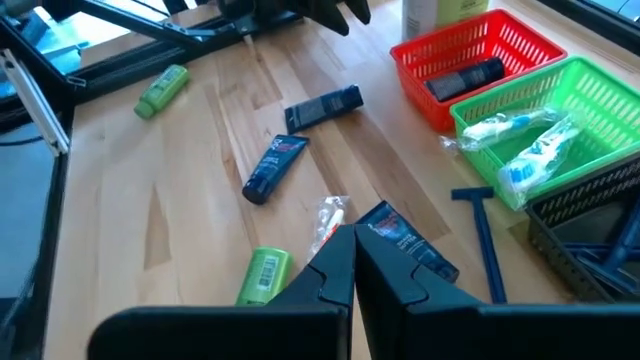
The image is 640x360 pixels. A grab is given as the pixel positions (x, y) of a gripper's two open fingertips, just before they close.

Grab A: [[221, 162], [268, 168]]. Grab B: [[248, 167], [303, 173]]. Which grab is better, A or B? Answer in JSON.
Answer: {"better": "B", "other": "finger_hits_object"}

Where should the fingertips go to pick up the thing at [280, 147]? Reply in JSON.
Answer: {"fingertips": [[255, 163], [295, 173]]}

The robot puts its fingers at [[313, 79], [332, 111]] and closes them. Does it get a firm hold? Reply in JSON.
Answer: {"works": false, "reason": "finger_hits_object"}

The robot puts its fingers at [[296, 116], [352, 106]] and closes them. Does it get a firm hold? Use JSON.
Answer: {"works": false, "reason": "too_narrow"}

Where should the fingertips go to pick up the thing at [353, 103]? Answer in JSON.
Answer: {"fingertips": [[314, 94], [334, 129]]}

